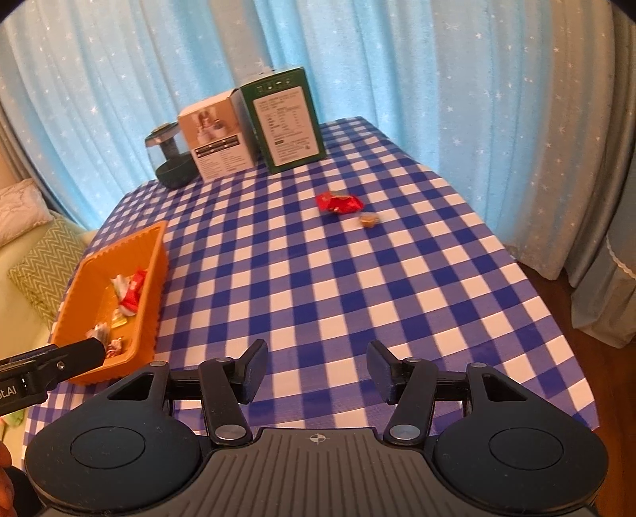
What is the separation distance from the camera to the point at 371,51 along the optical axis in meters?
0.657

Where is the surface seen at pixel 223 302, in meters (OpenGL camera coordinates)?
(-0.124, -0.035, -0.381)

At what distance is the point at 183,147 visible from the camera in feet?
2.201

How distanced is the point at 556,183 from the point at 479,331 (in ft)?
3.296

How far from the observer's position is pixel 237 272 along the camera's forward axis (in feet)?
1.356

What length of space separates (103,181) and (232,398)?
1.459m

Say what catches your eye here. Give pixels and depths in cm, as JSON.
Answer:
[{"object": "small brown candy", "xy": [369, 219], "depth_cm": 41.2}]

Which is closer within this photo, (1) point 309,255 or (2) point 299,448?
(2) point 299,448

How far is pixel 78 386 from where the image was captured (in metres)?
0.323

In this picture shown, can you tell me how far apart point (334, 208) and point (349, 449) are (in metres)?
0.408

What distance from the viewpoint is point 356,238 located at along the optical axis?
407 mm

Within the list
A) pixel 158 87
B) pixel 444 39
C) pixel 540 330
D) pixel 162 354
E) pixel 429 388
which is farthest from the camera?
pixel 158 87

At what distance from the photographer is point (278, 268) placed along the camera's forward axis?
40.1 cm

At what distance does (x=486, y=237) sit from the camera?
1.147ft

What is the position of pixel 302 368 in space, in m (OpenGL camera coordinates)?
(-0.015, -0.093, -0.291)

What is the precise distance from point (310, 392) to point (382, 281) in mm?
153

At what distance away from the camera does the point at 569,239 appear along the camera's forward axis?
88.9 cm

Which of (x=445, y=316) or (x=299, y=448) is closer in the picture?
(x=299, y=448)
